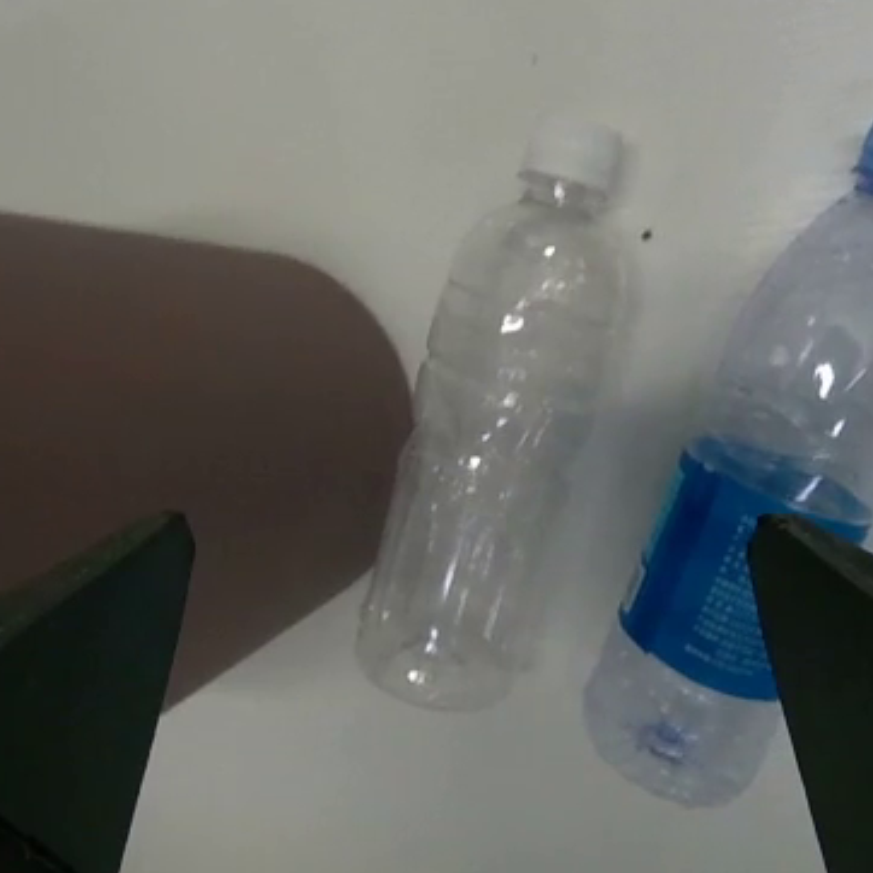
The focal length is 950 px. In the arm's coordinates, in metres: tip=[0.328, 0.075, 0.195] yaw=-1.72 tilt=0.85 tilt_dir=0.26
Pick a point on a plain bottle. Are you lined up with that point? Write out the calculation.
Plain bottle: pixel (505, 454)
Going straight down, the gripper lands at: (707, 405)
Offset right in the image ≈ -0.064 m
Offset up in the image ≈ -0.018 m
Image right, in the arm's axes = (cos(yaw), sin(yaw)) = (cos(-1.72), sin(-1.72)) = (-0.149, -0.989)
Image up, in the arm's axes = (-sin(yaw), cos(yaw)) = (0.989, -0.149)
Move = offset right × image right + offset up × image up = -0.064 × (-0.149, -0.989) + (-0.018) × (0.989, -0.149) = (-0.008, 0.066) m
Target = tip + move = (0.328, 0.075) + (-0.008, 0.066) = (0.320, 0.141) m
Distance to move = √((-0.008)² + 0.066²) = 0.066 m
Lined up (within 0.02 m)? 0.066 ≥ 0.02, so no
